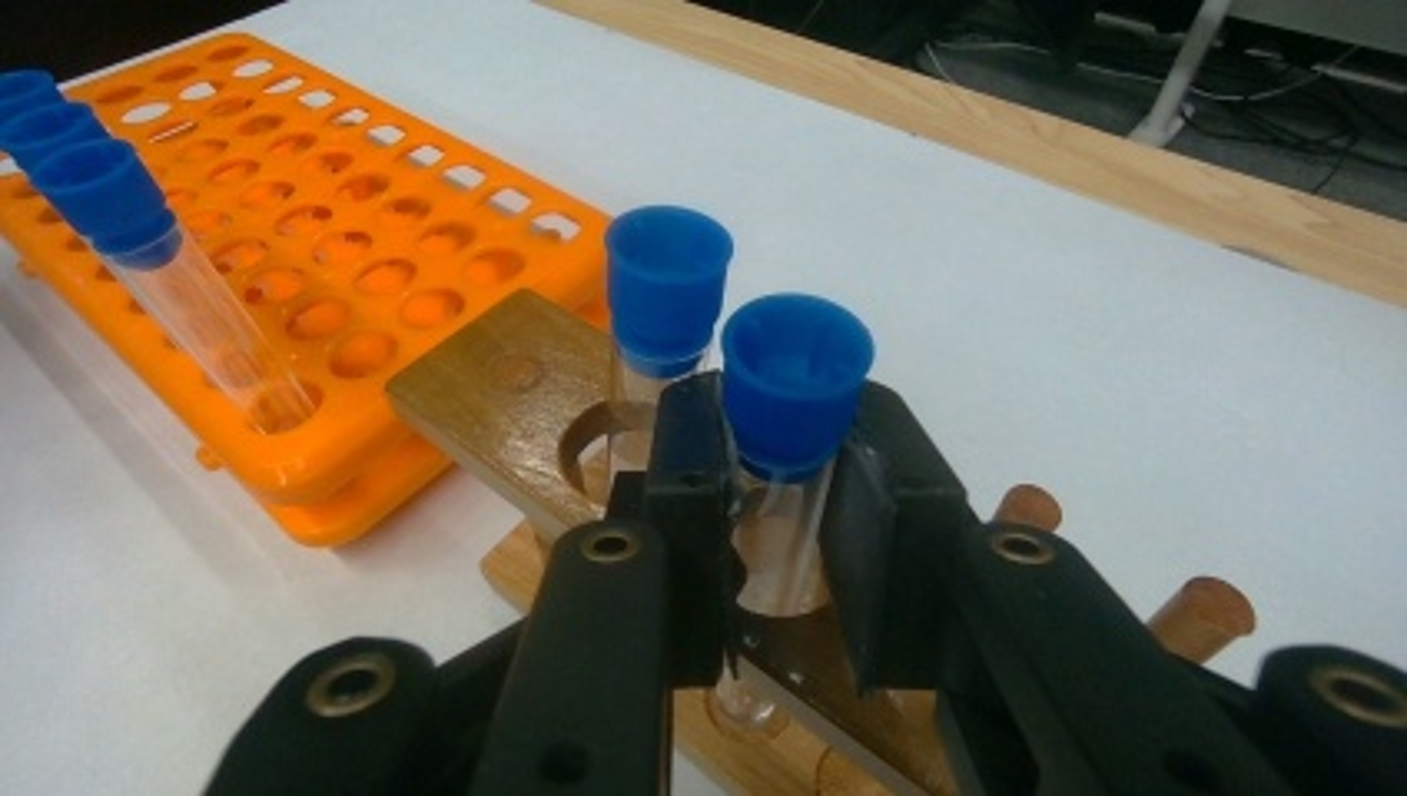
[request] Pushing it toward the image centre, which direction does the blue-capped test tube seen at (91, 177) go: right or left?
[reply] right
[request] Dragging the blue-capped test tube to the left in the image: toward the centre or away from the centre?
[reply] away from the centre
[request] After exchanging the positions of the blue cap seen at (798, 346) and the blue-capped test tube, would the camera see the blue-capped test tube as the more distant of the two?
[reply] no
